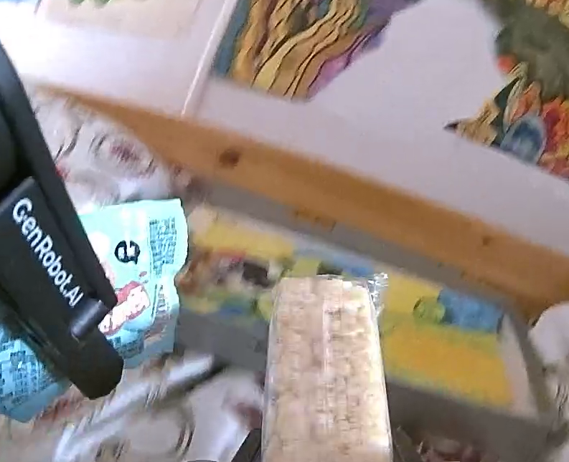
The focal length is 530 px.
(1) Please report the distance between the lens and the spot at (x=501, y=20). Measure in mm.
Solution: I'd say 572 mm.
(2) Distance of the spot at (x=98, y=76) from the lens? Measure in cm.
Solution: Roughly 68.2 cm from the viewpoint.
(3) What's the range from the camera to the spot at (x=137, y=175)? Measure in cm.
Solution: 50.5 cm.
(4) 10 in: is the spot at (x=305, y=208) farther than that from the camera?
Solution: Yes
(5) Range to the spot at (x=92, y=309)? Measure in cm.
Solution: The depth is 11.3 cm.
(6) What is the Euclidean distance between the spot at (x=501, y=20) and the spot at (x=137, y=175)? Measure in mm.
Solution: It's about 446 mm.
